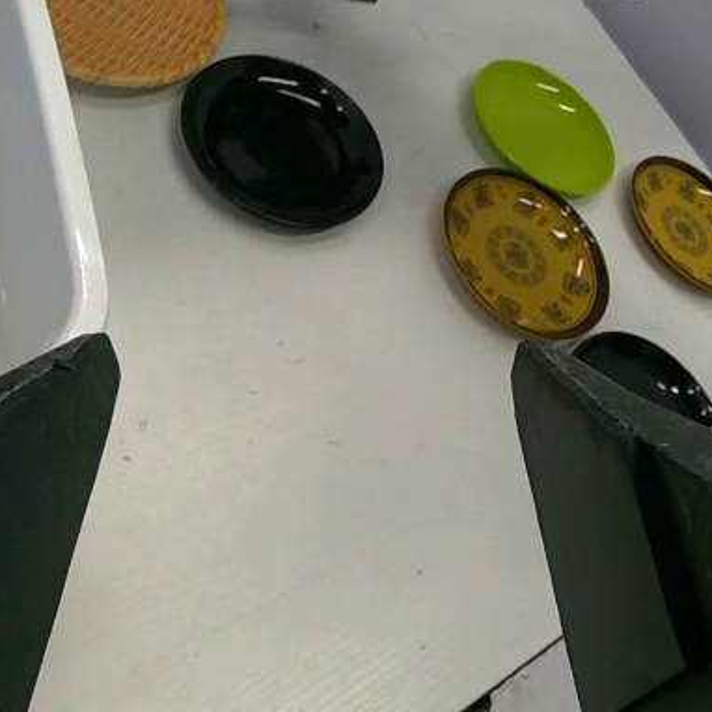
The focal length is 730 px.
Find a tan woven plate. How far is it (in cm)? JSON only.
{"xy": [136, 4], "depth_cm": 52.8}
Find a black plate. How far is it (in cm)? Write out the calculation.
Pixel: (282, 142)
Edges: (184, 93), (378, 190)
Size in the image = sqrt((378 - 184)^2 + (190 - 93)^2) = 217 px
Real size: about 15.0 cm
Distance from the camera = focal length * real size / size in the image = 730 * 15.0 / 217 = 50.5 cm
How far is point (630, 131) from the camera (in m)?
0.738
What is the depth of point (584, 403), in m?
0.106
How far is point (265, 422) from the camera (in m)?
0.420
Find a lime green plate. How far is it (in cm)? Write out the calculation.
Pixel: (539, 123)
Edges: (484, 68), (603, 187)
Size in the image = sqrt((603 - 484)^2 + (187 - 68)^2) = 168 px
Real size: about 15.0 cm
Distance from the camera = focal length * real size / size in the image = 730 * 15.0 / 168 = 65.2 cm
